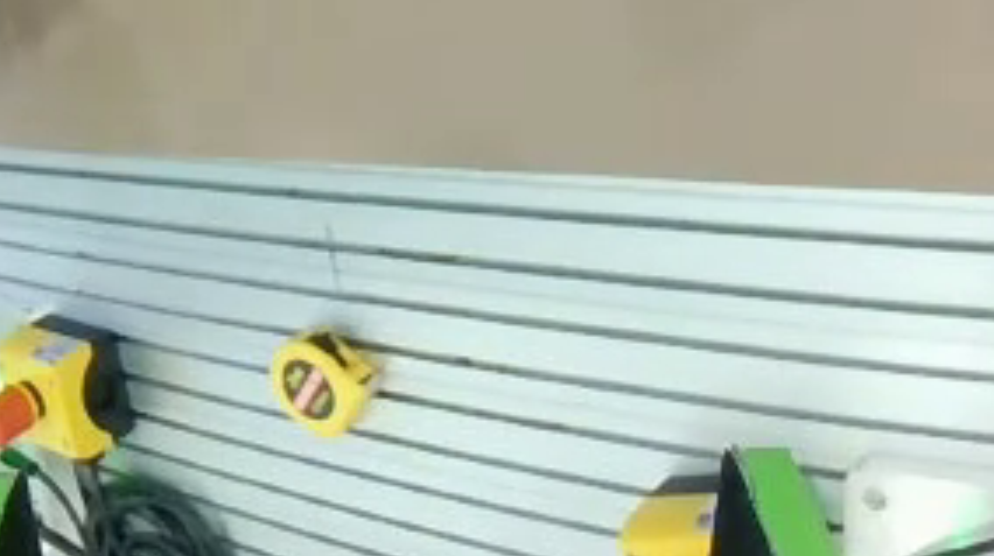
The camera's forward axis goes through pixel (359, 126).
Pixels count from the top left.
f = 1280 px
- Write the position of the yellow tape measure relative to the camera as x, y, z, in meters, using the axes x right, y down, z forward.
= (-0.019, 0.142, 0.723)
